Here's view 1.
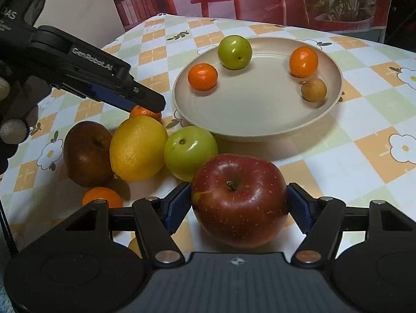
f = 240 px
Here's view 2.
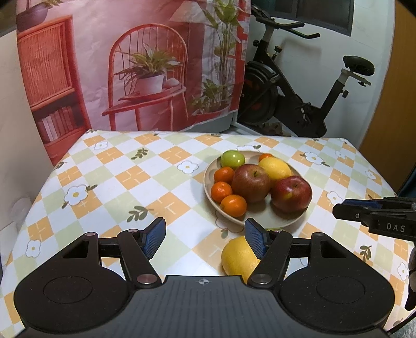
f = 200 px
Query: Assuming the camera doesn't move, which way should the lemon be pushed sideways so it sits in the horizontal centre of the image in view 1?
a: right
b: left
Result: a: right
